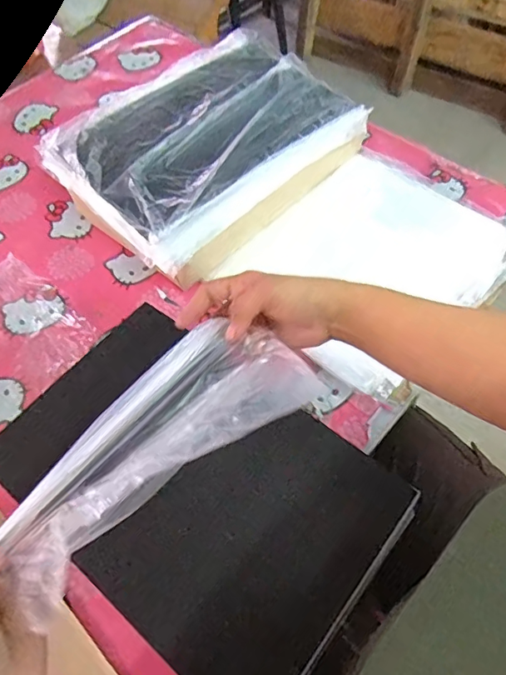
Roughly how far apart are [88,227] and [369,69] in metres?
1.774

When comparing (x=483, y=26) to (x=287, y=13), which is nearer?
(x=483, y=26)

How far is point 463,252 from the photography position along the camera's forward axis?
2.342 feet

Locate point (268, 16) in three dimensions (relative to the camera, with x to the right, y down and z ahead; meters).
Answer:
(0.067, -1.400, 2.188)

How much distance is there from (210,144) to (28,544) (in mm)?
544

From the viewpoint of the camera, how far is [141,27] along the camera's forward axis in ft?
3.288

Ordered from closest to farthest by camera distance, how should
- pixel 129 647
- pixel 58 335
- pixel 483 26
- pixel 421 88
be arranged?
pixel 129 647 → pixel 58 335 → pixel 483 26 → pixel 421 88

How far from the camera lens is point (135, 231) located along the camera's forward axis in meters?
0.624

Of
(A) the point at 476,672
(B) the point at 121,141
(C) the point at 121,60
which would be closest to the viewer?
(A) the point at 476,672

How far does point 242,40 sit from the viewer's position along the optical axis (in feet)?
2.562

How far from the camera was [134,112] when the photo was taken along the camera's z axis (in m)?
0.732

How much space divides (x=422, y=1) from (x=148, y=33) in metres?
1.262

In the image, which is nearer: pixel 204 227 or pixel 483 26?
pixel 204 227

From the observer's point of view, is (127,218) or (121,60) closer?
(127,218)

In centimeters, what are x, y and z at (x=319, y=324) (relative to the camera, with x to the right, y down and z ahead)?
(5.9, -1.1, 44.3)

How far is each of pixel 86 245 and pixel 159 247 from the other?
18.8cm

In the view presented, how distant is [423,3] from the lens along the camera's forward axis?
1776 millimetres

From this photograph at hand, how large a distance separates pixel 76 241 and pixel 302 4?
1785 millimetres

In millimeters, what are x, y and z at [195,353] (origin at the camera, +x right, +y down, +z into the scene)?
(-51, 14, 444)

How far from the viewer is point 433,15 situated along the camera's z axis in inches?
70.53

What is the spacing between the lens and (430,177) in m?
0.769

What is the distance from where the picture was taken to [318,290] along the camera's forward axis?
0.425m

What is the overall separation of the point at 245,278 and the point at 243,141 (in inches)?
12.70
